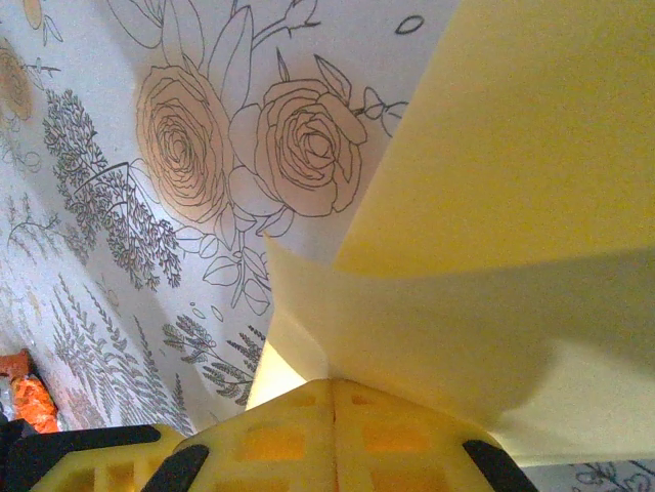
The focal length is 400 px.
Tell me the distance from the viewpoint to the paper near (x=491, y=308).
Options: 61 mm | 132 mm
61 mm
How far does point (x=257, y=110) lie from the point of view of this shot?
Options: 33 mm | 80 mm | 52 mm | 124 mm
80 mm
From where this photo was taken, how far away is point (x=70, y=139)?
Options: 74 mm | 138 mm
138 mm
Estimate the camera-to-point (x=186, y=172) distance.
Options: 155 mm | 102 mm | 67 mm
102 mm
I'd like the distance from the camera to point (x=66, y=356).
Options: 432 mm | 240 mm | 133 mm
240 mm
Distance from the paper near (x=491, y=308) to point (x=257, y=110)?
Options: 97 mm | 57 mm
57 mm
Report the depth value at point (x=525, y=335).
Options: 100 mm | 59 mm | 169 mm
59 mm
